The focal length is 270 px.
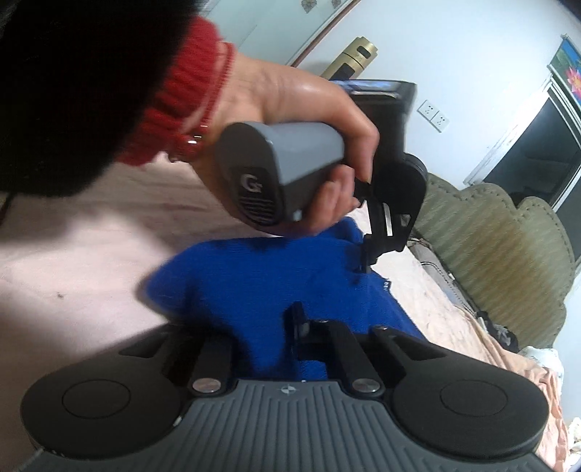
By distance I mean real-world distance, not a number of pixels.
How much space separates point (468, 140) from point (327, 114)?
1475 mm

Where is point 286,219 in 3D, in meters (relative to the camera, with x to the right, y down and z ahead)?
(0.000, -0.011, 0.121)

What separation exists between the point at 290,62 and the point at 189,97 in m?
1.501

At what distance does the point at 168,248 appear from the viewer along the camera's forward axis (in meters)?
0.156

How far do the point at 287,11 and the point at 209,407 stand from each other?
4.317ft

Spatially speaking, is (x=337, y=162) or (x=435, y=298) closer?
(x=337, y=162)

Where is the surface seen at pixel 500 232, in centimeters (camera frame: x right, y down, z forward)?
(118.3, -5.7, 115.5)

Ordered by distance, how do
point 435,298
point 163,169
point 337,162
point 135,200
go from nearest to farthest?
point 337,162 < point 135,200 < point 163,169 < point 435,298

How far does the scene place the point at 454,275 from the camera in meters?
1.323

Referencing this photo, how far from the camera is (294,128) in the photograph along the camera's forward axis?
0.370 ft

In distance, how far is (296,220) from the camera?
0.431 ft

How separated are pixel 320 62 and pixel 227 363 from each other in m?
1.595

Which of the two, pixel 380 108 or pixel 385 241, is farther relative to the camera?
pixel 385 241

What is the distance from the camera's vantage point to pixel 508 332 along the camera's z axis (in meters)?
0.905

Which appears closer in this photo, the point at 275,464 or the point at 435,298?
the point at 275,464

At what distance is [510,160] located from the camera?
111.5 cm

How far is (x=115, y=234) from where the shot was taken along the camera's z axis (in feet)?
0.435

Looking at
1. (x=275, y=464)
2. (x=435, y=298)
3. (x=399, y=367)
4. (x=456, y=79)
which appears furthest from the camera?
(x=456, y=79)

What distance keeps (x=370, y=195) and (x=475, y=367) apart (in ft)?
0.527

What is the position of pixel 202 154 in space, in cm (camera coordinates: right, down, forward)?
(-3.7, -3.8, 10.9)

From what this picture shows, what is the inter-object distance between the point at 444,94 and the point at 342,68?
602mm

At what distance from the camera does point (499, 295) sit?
1240 mm

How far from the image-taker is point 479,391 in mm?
46
